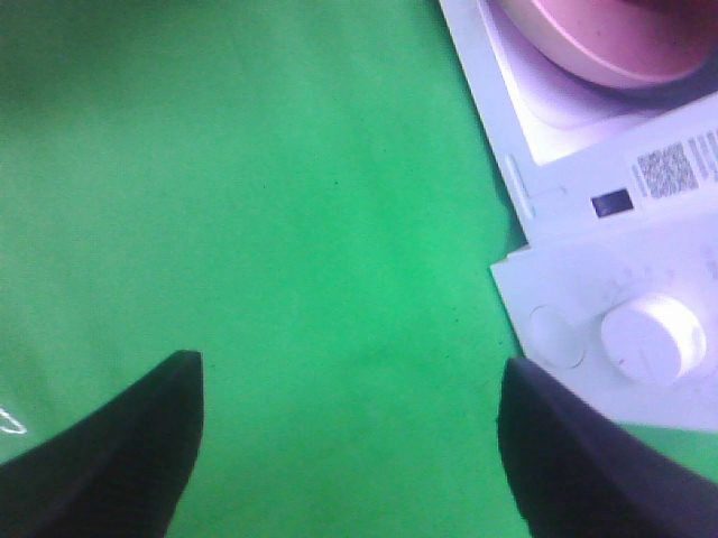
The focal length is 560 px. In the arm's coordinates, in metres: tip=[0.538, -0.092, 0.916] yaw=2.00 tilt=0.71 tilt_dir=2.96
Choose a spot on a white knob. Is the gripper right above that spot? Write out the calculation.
White knob: at (653, 336)
Where the gripper would land: (194, 376)
Gap right in the picture ≈ 0.156 m
Gap up in the picture ≈ 0.018 m
Picture right, in the arm's axes = (cos(yaw), sin(yaw)) = (cos(2.00), sin(2.00)) = (-0.416, 0.909)
Picture up, in the arm's axes = (-sin(yaw), cos(yaw)) = (-0.909, -0.416)
Move = gap right * picture right + gap up * picture up = 0.156 * (-0.416, 0.909) + 0.018 * (-0.909, -0.416) = (-0.081, 0.134) m
Target = tip + move = (0.538, -0.092) + (-0.081, 0.134) = (0.457, 0.042) m
Distance to move = sqrt((-0.081)^2 + 0.134^2) = 0.157 m
Lined up (within 0.02 m)? 0.157 >= 0.02, so no
